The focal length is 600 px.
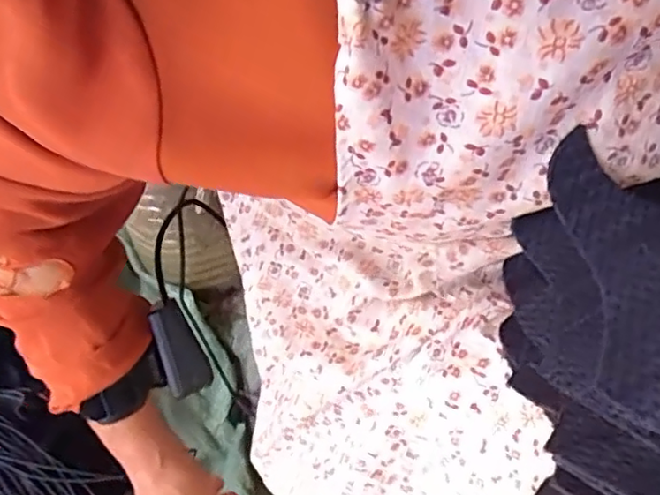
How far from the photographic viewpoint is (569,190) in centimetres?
20.4

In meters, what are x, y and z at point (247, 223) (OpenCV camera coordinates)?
(-0.052, -0.016, 0.377)

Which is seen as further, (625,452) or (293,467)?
(293,467)

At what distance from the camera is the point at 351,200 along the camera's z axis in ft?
0.729

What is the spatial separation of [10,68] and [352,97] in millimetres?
128

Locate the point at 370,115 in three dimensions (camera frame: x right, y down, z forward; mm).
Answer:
(13, -42, 186)

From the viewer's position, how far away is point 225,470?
25.40 inches

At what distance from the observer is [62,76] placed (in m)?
0.204

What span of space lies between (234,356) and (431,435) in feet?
1.501

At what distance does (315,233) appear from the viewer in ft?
1.087

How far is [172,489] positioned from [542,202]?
1.185 ft

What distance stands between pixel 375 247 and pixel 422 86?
0.453 ft

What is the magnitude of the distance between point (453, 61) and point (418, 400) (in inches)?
6.91

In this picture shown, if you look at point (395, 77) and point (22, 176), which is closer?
point (395, 77)

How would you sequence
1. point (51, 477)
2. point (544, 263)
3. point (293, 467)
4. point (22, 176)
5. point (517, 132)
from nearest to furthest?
point (517, 132) < point (544, 263) < point (22, 176) < point (293, 467) < point (51, 477)

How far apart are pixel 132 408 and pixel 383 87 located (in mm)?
328

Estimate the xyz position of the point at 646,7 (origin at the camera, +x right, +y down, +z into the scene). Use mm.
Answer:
(90, -68, 168)

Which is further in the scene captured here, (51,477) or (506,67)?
(51,477)

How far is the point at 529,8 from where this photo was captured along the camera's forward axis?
0.557ft

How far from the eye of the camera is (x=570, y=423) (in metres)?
0.224

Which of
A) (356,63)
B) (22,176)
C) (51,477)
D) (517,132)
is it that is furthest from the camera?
(51,477)

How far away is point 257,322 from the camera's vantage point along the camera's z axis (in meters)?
0.420

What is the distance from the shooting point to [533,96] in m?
0.183
